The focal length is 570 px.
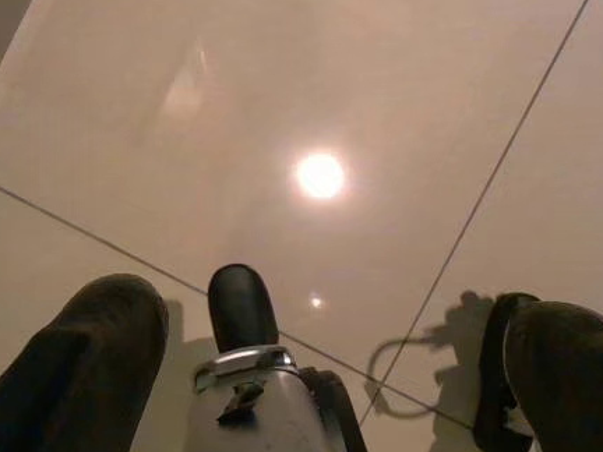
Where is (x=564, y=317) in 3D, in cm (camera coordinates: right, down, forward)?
(4.3, 1.5, 9.2)

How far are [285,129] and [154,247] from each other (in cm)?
19.5

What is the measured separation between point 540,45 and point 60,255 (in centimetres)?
58.3

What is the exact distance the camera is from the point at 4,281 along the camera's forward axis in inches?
23.56

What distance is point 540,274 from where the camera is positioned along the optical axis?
66.5cm

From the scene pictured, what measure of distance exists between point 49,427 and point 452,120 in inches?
25.20

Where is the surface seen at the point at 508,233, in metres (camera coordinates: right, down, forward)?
(0.239, 0.010, 0.660)

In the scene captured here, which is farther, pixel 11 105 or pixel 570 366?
pixel 11 105

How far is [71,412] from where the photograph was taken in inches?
2.51

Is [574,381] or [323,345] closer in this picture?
[574,381]

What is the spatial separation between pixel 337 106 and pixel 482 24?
18.7cm

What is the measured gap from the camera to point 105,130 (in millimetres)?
604

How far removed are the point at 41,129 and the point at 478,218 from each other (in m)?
0.490

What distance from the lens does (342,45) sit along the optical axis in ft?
2.091

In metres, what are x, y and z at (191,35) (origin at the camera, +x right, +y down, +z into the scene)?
(-0.116, -0.200, 0.611)

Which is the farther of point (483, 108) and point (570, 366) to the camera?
point (483, 108)

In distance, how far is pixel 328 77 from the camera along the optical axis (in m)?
0.638

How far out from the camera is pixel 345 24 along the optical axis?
0.634 m

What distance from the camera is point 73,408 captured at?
64 millimetres

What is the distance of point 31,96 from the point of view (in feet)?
1.974

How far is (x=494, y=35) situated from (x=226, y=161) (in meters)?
0.331
